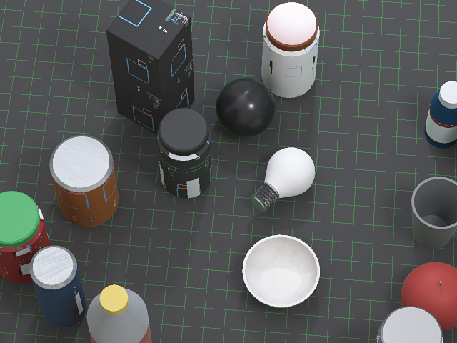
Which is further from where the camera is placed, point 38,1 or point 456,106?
point 38,1

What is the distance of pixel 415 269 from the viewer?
6.021ft

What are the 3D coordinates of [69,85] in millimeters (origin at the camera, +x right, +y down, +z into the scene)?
(-202, -109, 2002)

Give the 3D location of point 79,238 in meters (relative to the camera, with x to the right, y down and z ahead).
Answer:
(-0.181, 0.081, 1.912)

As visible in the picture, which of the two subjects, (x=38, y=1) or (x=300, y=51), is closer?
(x=300, y=51)

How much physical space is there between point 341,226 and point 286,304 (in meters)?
0.137

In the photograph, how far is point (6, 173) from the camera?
76.75 inches

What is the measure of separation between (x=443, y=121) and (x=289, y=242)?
237 millimetres

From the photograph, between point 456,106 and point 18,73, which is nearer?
point 456,106

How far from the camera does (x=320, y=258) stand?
190.0 centimetres

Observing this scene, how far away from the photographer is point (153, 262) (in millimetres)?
1898

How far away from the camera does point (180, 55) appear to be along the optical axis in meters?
1.847

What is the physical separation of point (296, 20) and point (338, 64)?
0.474ft

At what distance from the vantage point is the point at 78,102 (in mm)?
1992

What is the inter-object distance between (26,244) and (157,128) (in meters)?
0.252

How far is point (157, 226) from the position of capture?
6.294ft

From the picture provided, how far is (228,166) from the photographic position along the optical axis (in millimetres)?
1953
